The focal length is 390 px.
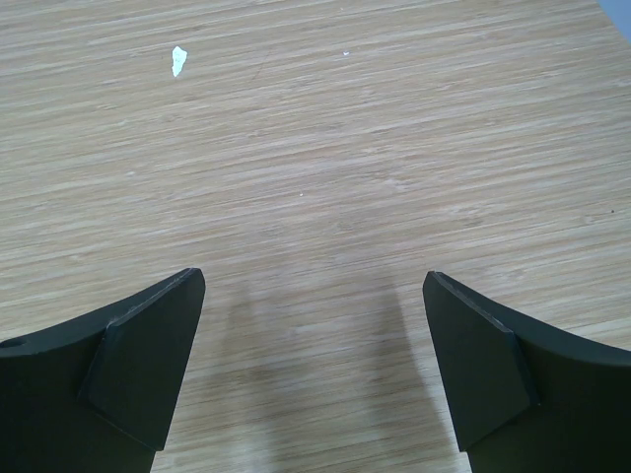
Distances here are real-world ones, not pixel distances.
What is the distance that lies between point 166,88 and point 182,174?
0.07 m

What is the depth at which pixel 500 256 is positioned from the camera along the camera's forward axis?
0.641 feet

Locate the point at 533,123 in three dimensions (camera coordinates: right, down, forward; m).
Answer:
(0.131, -0.068, 0.231)

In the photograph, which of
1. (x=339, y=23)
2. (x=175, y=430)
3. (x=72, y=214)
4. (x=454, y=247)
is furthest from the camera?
(x=339, y=23)

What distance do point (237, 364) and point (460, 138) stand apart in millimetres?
177

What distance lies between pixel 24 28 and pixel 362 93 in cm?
26.7

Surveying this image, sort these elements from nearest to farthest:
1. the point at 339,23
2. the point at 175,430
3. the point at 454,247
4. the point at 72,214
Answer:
1. the point at 175,430
2. the point at 454,247
3. the point at 72,214
4. the point at 339,23

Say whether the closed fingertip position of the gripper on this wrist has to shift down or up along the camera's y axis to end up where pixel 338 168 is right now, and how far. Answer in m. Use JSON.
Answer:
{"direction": "up", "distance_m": 0.057}

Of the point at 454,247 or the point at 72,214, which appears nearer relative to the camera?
the point at 454,247

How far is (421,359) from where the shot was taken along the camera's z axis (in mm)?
177

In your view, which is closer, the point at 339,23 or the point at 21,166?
the point at 21,166

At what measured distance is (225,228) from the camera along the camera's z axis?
21.1cm

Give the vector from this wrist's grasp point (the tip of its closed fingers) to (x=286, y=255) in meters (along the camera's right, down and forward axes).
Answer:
(-0.013, -0.008, 0.053)

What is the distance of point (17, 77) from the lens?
0.888 ft

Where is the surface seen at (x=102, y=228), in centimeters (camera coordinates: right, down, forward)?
(-12.0, -0.4, 21.4)

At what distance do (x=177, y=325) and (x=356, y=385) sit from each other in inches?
3.44

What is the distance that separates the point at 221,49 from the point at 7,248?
18.4 centimetres

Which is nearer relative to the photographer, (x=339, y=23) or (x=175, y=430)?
(x=175, y=430)

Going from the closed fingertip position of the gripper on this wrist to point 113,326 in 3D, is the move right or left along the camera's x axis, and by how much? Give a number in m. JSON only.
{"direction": "left", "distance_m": 0.044}

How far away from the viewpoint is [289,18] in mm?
284

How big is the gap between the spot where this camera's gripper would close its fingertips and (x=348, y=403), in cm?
6.2

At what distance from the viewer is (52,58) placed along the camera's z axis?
27.8 cm

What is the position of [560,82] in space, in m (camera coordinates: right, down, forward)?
(0.156, -0.098, 0.244)

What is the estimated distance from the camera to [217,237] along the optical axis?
0.21 m

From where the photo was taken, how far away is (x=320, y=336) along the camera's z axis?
18.3cm

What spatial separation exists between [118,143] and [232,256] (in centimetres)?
11.1

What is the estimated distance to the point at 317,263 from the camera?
19.9cm
